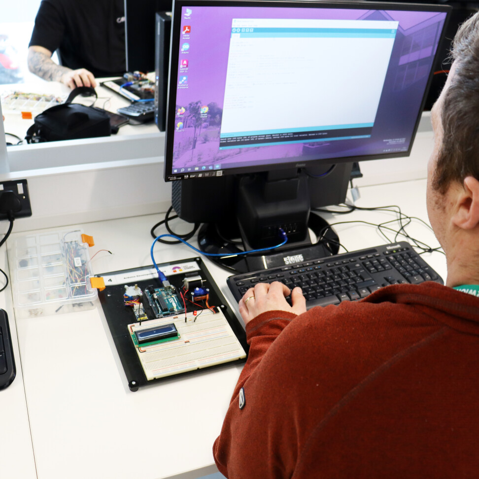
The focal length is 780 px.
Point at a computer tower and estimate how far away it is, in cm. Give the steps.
Position in the image: (161, 67)
Opposite edges: (160, 131), (162, 12)
Apparent size = √((162 - 160)² + (131 - 12)²) = 119 px
Actual size ≈ 30.5 cm
Distance from the camera = focal length · actual size / apparent size = 780 · 30.5 / 119 = 199.9 cm
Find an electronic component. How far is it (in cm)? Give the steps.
Position in the image: (155, 334)
Opposite edges: (132, 338), (177, 330)
Apparent size = √((177 - 132)² + (338 - 330)²) = 46 px
Actual size ≈ 8.2 cm
Distance from the camera = focal length · actual size / apparent size = 780 · 8.2 / 46 = 139.0 cm
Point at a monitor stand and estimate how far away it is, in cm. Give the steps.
Position in the image: (263, 258)
Opposite edges: (200, 248), (338, 246)
Apparent size = √((338 - 200)² + (248 - 246)²) = 138 px
Actual size ≈ 29.3 cm
Distance from the camera = focal length · actual size / apparent size = 780 · 29.3 / 138 = 165.6 cm
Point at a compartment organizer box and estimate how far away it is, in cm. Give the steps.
Position in the image: (51, 274)
Opposite edges: (13, 304), (92, 241)
Apparent size = √((92 - 13)² + (304 - 241)²) = 101 px
Actual size ≈ 19.5 cm
Distance from the camera = focal length · actual size / apparent size = 780 · 19.5 / 101 = 150.6 cm
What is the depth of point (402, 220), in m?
1.821
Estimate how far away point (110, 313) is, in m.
1.447
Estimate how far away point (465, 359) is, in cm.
102.5
